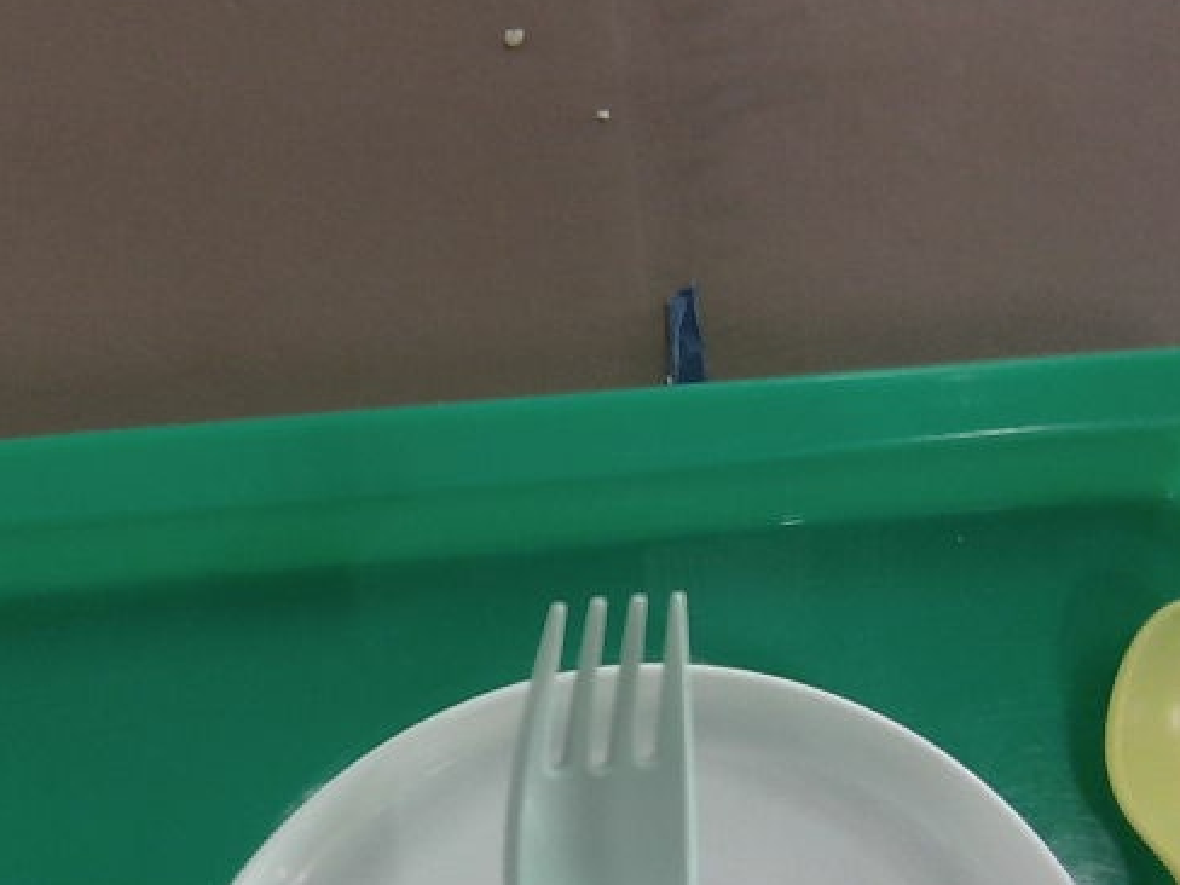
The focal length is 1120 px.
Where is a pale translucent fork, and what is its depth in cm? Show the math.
Pixel: (600, 801)
Opposite edges: (506, 851), (695, 851)
Size in pixels = 695 - 506 = 189 px
Physical size ≈ 2.5 cm
Depth = focal length * physical size / size in pixels = 1120 * 2.5 / 189 = 14.8 cm
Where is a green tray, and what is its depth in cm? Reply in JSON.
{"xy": [68, 663], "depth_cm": 20.9}
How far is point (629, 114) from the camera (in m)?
0.222
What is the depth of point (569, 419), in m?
0.182
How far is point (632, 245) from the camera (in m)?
0.222
